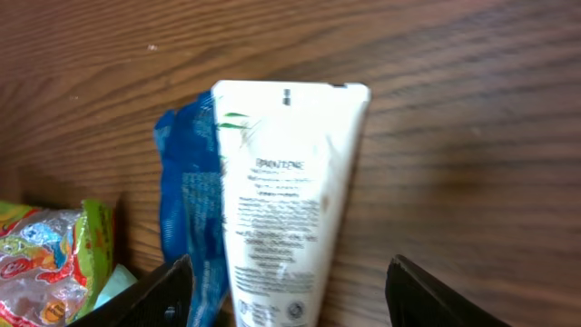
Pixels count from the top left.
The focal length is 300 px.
Turn this photo 90° to the right: does the blue wrapper @ (184,132) end up above or below the white tube @ (289,123)?
A) above B) below
Answer: A
From the camera's view, which side of the gripper, right or left, is opposite the side the blue wrapper @ (184,132) is on?
A) right B) left
Answer: A
